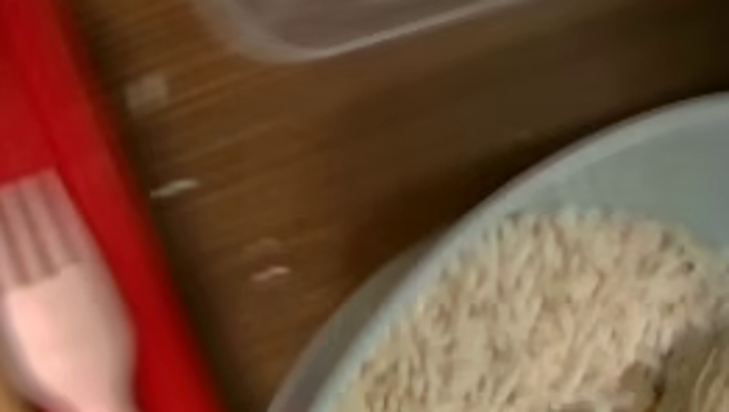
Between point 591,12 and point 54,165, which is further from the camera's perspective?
point 591,12

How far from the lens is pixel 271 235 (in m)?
0.221

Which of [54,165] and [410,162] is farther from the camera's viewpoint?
[410,162]

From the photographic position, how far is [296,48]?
220mm

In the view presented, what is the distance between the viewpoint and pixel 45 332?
0.198 m

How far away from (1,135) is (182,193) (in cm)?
4.4

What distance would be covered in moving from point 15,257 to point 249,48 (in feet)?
0.242

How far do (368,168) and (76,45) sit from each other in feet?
0.250

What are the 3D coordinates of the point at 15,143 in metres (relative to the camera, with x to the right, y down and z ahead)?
(-0.080, -0.015, 0.200)

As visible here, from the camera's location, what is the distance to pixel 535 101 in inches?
9.47

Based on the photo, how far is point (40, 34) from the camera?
19.7 centimetres

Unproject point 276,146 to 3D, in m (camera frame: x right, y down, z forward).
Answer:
(-0.022, -0.014, 0.221)

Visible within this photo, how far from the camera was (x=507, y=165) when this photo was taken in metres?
0.239

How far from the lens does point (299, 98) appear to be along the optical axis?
0.222 meters

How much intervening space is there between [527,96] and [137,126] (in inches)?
3.89

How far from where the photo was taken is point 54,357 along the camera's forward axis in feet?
0.653

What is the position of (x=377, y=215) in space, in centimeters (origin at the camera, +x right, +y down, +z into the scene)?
(0.2, 0.3, 22.9)

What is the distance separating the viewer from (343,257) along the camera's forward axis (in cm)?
22.7

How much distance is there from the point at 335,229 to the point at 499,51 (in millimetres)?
61
